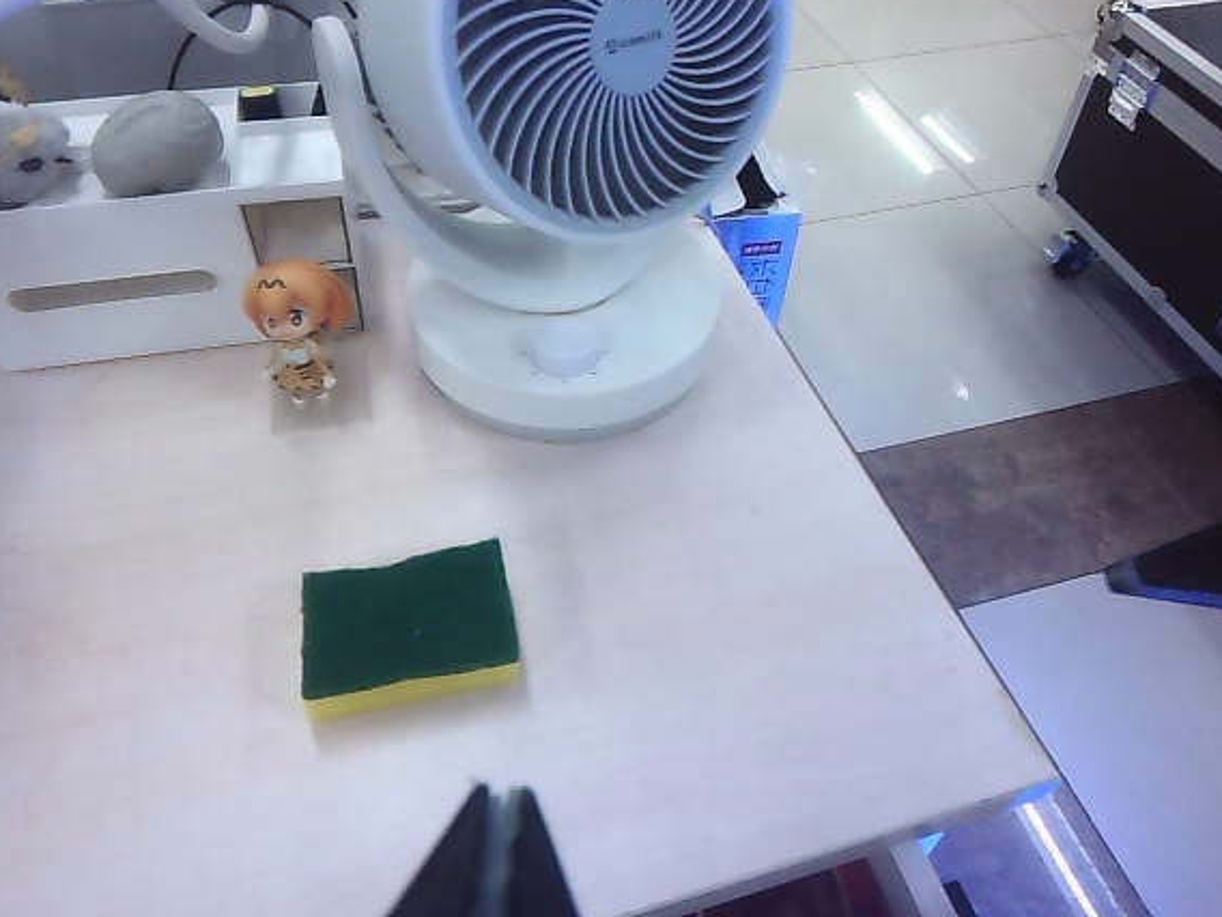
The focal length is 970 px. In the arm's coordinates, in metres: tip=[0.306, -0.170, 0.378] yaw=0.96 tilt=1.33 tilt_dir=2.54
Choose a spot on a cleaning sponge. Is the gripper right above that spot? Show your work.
Cleaning sponge: pixel (409, 627)
Where the gripper would land: below the image
Offset right in the image ≈ -0.095 m
Offset up in the image ≈ 0.230 m
Image right, in the arm's axes = (cos(yaw), sin(yaw)) = (cos(0.96), sin(0.96)) = (0.574, 0.819)
Image up, in the arm's axes = (-sin(yaw), cos(yaw)) = (-0.819, 0.574)
Move = offset right * image right + offset up * image up = -0.095 * (0.574, 0.819) + 0.230 * (-0.819, 0.574) = (-0.243, 0.054) m
Goal = tip + move = (0.306, -0.170) + (-0.243, 0.054) = (0.063, -0.116) m
Length of the move = sqrt((-0.243)^2 + 0.054^2) = 0.249 m
Lined up (within 0.02 m)? 0.249 >= 0.02, so no
